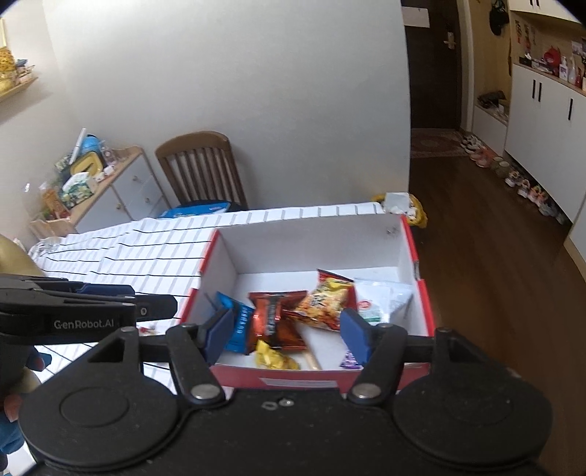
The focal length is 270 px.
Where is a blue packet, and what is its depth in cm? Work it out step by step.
Position in the image: (241, 324)
Endpoints: (235, 300), (243, 353)
Size in the image = √((243 − 235)² + (353 − 300)²) = 54 px
Real size ≈ 7.6 cm
Distance = focal length × real size / size in the image = 270 × 7.6 / 54 = 38.0 cm
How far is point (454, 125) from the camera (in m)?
2.317
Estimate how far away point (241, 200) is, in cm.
123.0
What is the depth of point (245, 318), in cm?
36.4
